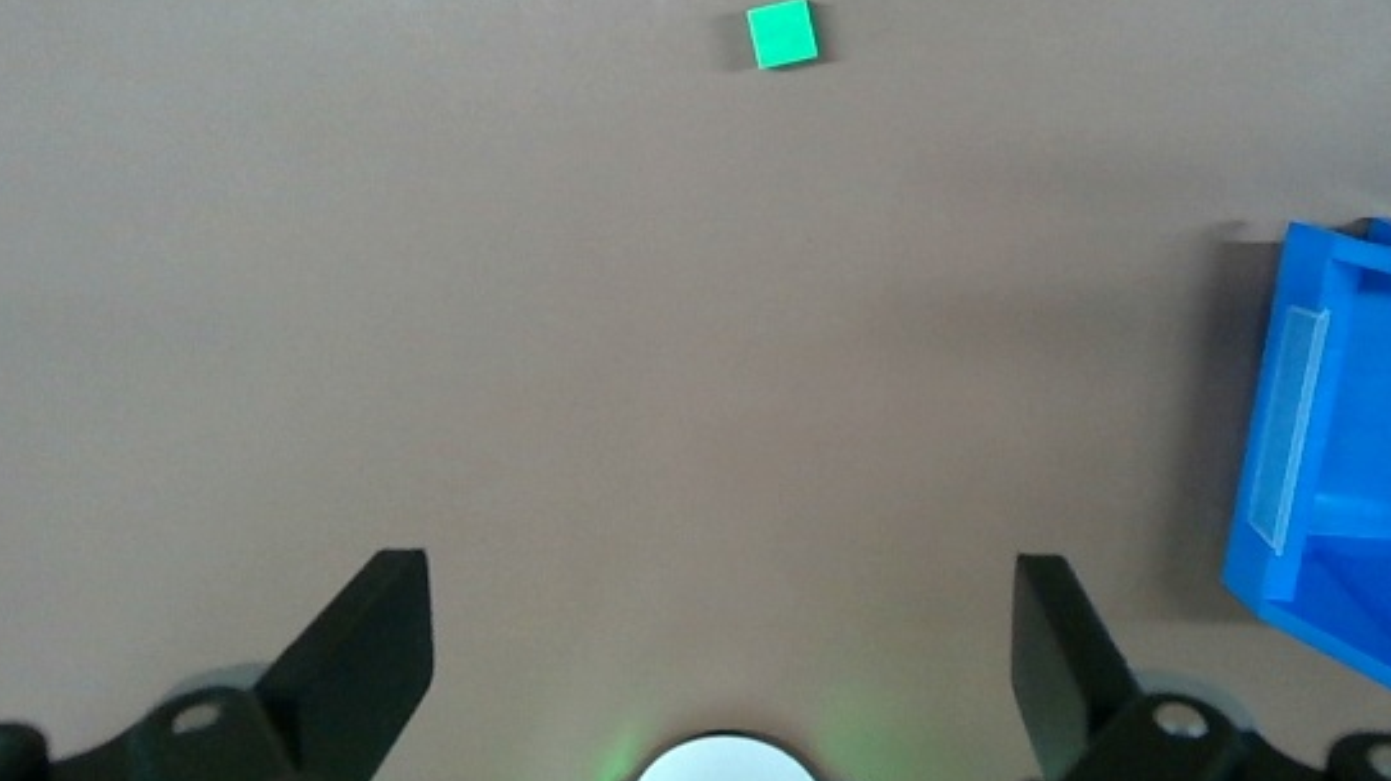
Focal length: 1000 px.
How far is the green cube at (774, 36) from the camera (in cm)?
56.9
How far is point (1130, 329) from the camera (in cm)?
63.5
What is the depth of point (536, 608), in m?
0.690
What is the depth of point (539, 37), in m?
0.603
